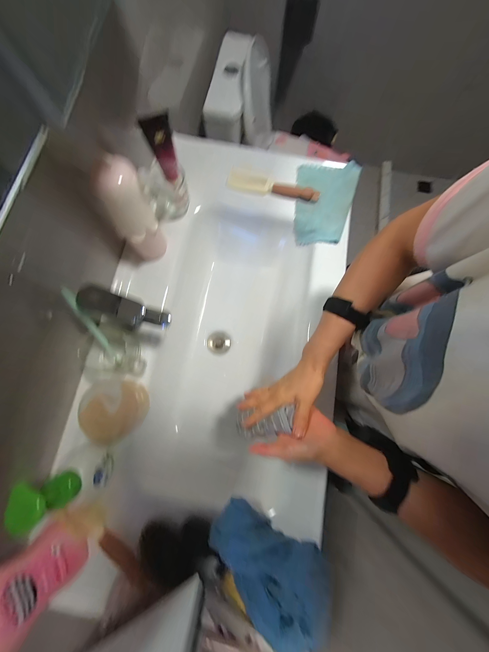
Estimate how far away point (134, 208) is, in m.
0.39
